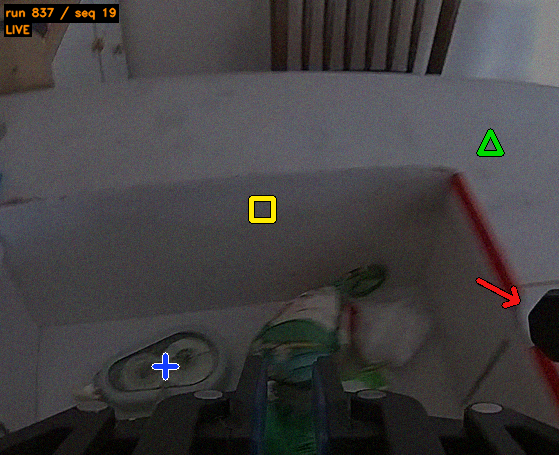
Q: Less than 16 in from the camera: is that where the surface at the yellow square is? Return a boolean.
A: true
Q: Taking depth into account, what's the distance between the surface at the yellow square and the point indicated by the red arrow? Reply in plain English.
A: The surface at the yellow square and the point indicated by the red arrow are 6 in apart.
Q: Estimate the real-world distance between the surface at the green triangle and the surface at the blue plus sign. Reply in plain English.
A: From the surface at the green triangle to the surface at the blue plus sign it is 15 in.
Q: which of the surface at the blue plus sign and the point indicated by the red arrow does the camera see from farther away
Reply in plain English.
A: Measured from the camera, the farther of the surface at the blue plus sign and the point indicated by the red arrow is the surface at the blue plus sign.
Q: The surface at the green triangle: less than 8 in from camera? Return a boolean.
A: false
